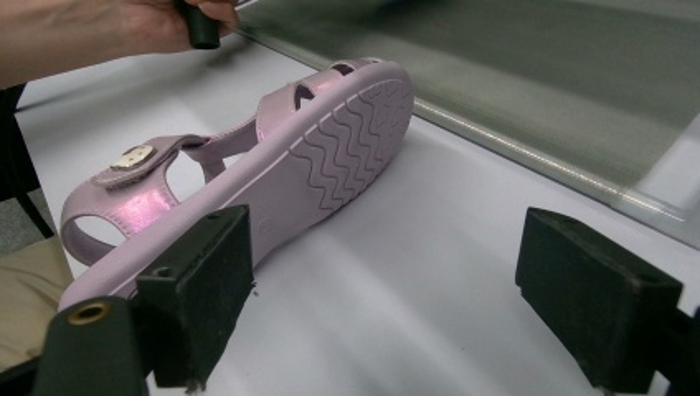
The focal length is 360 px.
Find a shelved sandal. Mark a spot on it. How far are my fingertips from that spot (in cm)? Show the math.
Where the fingertips would meet: at (377, 225), depth ≈ 11.2 cm
Shelved sandal: at (319, 147), depth ≈ 14.6 cm
Ahead = object depth - fingertip depth = 14.6 - 11.2 = 3.4 cm
Right of the fingertips ≈ -2.1 cm
Down from the fingertips ≈ -2.9 cm
Total distance = sqrt(ahead^2 + right^2 + down^2) = sqrt(3.4^2 + (-2.1)^2 + (-2.9)^2) = 4.9 cm
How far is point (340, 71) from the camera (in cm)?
15.9
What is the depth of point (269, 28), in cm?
35.9
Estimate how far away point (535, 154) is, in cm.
18.9
